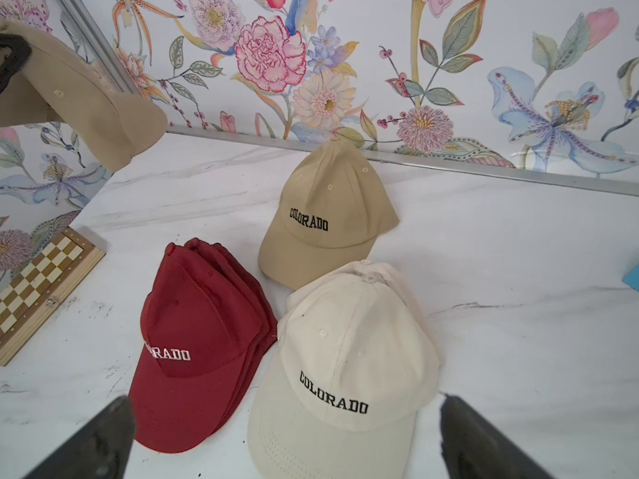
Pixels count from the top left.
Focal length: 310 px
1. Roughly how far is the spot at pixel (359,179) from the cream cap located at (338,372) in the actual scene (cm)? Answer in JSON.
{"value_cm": 26.4}
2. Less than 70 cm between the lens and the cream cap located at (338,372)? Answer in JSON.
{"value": true}
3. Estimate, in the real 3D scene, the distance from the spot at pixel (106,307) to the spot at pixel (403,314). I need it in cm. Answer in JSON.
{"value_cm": 50.5}
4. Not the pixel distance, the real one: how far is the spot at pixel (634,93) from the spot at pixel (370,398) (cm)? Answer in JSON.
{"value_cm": 48.9}
